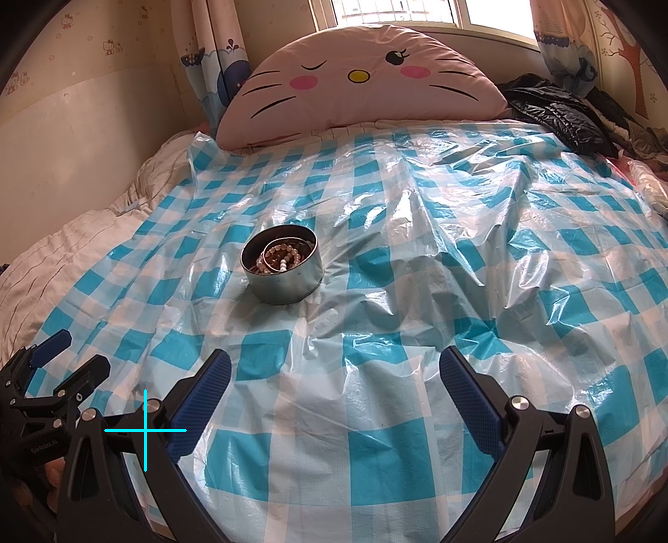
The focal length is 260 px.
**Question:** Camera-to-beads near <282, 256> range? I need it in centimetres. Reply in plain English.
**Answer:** From where the picture was taken, the beads near <282, 256> are about 31.7 cm away.

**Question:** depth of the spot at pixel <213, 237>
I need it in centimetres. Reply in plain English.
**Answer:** Seen from the camera, the spot at pixel <213, 237> lies at a depth of 41.3 cm.

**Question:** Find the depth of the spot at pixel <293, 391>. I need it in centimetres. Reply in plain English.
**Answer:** The spot at pixel <293, 391> appears at a camera distance of 18.8 cm.

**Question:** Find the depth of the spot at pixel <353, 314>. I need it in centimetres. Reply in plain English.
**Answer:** From the look of it, the spot at pixel <353, 314> is 25.7 cm from the camera.

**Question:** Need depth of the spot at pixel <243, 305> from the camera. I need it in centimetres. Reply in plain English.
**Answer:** From the look of it, the spot at pixel <243, 305> is 29.9 cm from the camera.

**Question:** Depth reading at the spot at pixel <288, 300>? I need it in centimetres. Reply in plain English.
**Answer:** The distance between the camera and the spot at pixel <288, 300> comes out to 29.4 cm.

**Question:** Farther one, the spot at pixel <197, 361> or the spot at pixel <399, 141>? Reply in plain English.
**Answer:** Out of the spot at pixel <197, 361> and the spot at pixel <399, 141>, the one further from the camera is the spot at pixel <399, 141>.

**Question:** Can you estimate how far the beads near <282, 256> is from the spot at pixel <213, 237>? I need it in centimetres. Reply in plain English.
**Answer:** From the spot at pixel <213, 237> to the beads near <282, 256> it is 18.2 cm.

